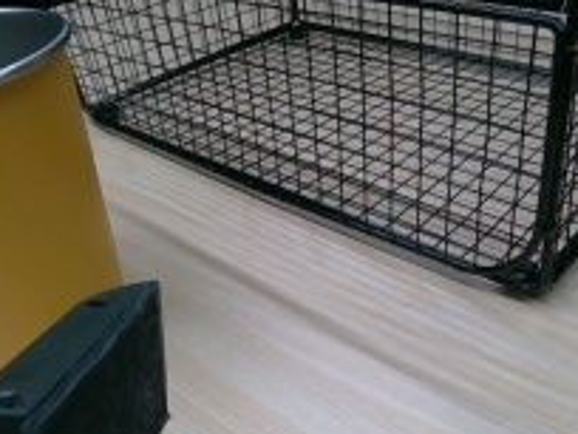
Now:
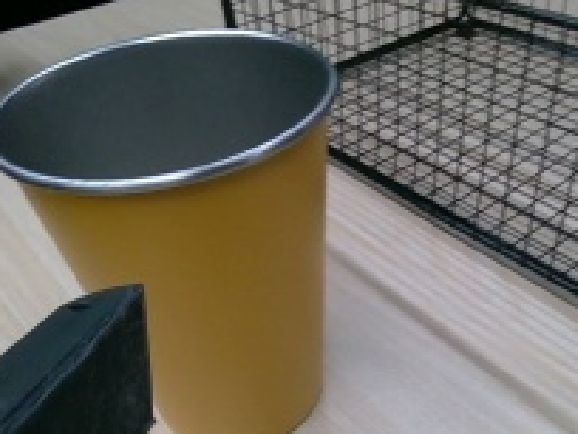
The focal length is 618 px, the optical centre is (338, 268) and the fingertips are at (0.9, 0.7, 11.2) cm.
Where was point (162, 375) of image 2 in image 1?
out of view
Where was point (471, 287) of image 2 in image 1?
[280, 242]
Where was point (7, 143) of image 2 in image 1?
out of view
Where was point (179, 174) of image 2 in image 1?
out of view
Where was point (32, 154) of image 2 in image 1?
out of view
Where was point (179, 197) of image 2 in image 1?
out of view
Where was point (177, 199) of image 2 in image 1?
out of view
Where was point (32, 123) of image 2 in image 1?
out of view
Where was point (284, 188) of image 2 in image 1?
[33, 123]
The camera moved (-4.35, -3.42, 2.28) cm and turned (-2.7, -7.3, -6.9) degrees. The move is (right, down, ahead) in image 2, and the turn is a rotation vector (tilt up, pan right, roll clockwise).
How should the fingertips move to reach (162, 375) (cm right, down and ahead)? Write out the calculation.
Same point in image 1: out of view, so can't triangulate
Depth ≈ 17.2 cm
Right of the camera = (x - centre x) * depth / focal length = (162 - 338) * 17.2 / 618 = -4.9 cm
Down from the camera = (y - centre y) * depth / focal length = (375 - 268) * 17.2 / 618 = 3.0 cm
Offset = (right, down, depth) - fingertips = (-4.9, 3.0, 17.2) - (0.9, 0.7, 11.2) = (-5.8, 2.3, 6.0) cm
Would the fingertips close on that exact spot? no
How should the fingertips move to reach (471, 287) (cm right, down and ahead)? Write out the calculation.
Same point in image 1: (280, 242)
Lens distortion: small
Without the rotation = (280, 242) rotated by (2.7, 7.3, 6.9) degrees = (364, 211)
Shift in x = 364 - 471 = -107 px
Pixels from centre = 364 - 338 = 26 px
Depth = (focal length * move right - pixels from centre * move ahead) / shift = (618 * (-4.35) - 26 * 2.28) / (-107) = (-2688.3 - 59.28) / (-107) = -2747.58 / (-107) = 25.7 cm
Right of the camera = (x - centre x) * depth / focal length = (471 - 338) * 25.7 / 618 = 5.5 cm
Down from the camera = (y - centre y) * depth / focal length = (287 - 268) * 25.7 / 618 = 0.8 cm
Offset = (right, down, depth) - fingertips = (5.5, 0.8, 25.7) - (0.9, 0.7, 11.2) = (4.6, 0.1, 14.5) cm
Would the fingertips close on that exact spot? no
